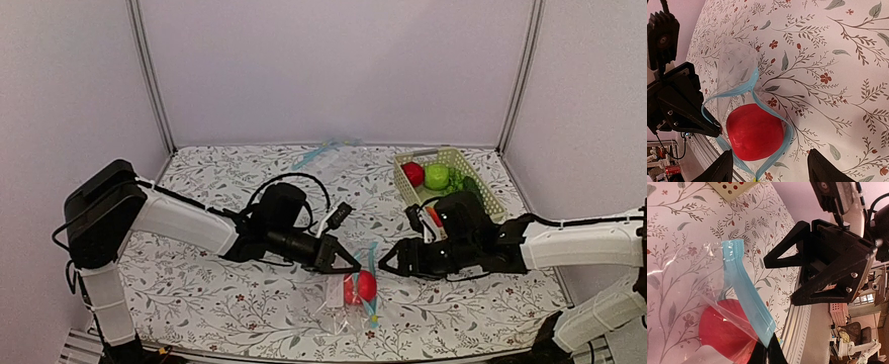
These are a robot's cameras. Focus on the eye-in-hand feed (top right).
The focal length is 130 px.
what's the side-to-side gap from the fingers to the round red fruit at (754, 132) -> Looks like 1.6 cm to the left.
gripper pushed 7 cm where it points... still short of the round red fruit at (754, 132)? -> no
